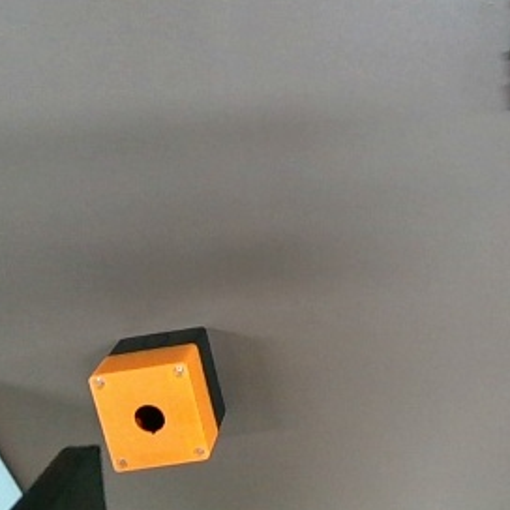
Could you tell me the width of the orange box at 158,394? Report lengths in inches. about 3.5 in
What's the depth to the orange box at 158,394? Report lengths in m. about 0.512 m
